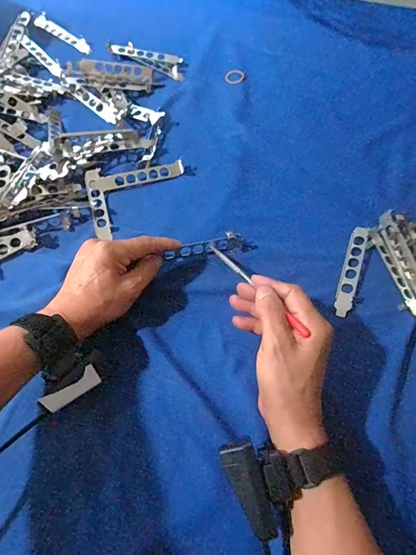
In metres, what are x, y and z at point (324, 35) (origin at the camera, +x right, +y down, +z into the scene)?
(0.209, -0.437, 0.666)

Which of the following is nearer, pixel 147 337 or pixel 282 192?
pixel 147 337

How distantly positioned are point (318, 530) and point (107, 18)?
2.691ft

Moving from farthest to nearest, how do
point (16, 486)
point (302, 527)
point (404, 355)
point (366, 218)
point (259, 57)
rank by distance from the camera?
point (259, 57) > point (366, 218) > point (404, 355) > point (16, 486) > point (302, 527)

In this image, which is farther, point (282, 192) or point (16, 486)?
point (282, 192)

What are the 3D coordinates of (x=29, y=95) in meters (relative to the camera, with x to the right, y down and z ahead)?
(-0.268, -0.273, 0.556)

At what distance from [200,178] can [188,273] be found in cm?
15.0

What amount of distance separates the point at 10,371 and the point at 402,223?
0.45 meters

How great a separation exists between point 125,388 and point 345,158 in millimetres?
421

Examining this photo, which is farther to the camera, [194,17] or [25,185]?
[194,17]

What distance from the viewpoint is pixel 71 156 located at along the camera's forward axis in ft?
1.61

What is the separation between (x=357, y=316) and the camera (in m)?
0.42

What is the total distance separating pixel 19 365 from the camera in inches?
11.85

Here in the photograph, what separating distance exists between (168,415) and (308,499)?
0.15 m

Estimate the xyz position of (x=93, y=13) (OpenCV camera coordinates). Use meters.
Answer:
(-0.212, -0.487, 0.682)

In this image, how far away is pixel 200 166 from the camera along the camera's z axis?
0.52 m

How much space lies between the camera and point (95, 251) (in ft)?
1.19

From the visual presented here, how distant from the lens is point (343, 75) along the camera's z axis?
617 mm

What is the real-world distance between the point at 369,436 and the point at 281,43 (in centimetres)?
63.5

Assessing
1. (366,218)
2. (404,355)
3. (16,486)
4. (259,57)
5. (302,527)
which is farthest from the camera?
(259,57)

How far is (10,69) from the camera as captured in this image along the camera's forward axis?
0.56m

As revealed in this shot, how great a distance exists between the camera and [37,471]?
0.34 meters

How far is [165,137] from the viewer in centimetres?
53.7
